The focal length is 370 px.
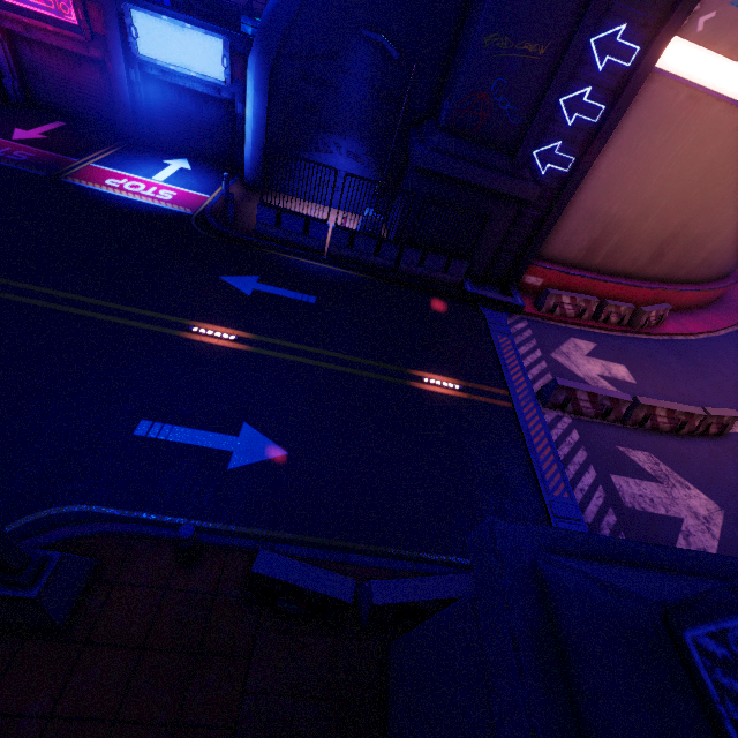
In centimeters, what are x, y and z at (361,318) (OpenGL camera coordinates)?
(-24, 157, -1159)

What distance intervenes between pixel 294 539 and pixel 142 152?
1753cm

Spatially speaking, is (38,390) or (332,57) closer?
(38,390)

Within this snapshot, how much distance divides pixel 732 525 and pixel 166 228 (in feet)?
60.8

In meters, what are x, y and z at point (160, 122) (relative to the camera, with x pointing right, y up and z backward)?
(-9.39, 11.10, -16.64)

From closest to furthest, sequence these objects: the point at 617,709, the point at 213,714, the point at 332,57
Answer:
the point at 617,709, the point at 213,714, the point at 332,57

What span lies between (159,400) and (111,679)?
4.63 meters

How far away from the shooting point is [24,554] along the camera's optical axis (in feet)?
13.9

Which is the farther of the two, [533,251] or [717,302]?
[717,302]

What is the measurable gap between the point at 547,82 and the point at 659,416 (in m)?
10.5

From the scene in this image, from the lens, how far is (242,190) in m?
15.3

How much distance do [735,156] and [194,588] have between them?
67.8ft

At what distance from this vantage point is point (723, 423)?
11875 mm

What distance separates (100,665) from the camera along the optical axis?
4.66 m

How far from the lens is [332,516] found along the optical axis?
6.98m

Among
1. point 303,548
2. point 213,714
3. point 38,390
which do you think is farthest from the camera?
point 38,390

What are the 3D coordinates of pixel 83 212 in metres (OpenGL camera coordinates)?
(-9.02, 4.94, -11.66)

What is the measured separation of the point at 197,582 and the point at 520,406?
8.77 meters

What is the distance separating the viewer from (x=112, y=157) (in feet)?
48.5

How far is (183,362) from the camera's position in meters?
8.58

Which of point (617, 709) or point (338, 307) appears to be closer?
point (617, 709)

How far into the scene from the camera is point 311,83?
1348 cm

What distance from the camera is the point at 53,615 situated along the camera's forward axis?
15.1 feet
